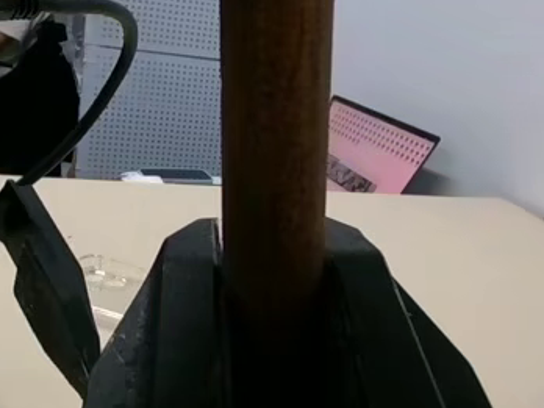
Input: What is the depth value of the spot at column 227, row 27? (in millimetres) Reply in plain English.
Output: The camera is separated from the spot at column 227, row 27 by 65 mm.
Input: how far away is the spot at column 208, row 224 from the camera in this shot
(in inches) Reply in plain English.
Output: Relative to the camera, the spot at column 208, row 224 sits at a depth of 3 in.
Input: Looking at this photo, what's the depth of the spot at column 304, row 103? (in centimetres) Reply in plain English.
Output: Relative to the camera, the spot at column 304, row 103 sits at a depth of 7 cm.
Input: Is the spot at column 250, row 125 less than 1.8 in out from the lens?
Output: no
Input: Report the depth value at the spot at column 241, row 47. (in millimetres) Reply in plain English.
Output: In camera coordinates, the spot at column 241, row 47 has a depth of 64 mm.
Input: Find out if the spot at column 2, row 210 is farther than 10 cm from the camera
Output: yes
